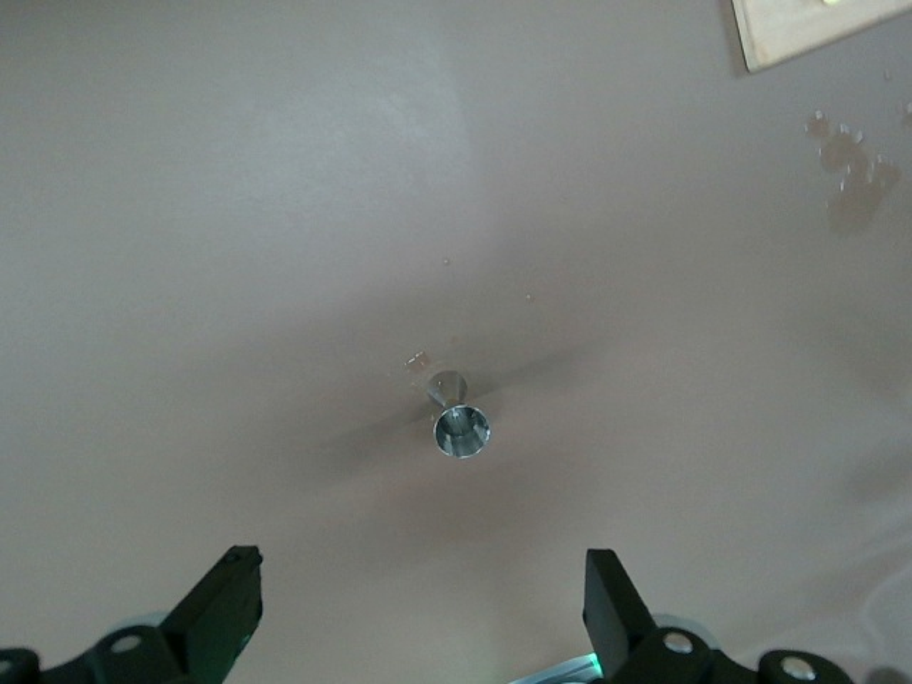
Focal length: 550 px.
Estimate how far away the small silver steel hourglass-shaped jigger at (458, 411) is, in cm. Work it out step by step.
True size ≈ 9.0 cm
Edges: (452, 371), (466, 456)
Size in the image = √((466 - 452)² + (456 - 371)²) = 86 px
Distance from the camera = focal length · true size / size in the image = 550 · 9.0 / 86 = 57.6 cm
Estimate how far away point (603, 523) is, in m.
0.643
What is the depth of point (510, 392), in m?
0.584
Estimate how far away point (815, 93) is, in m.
0.546
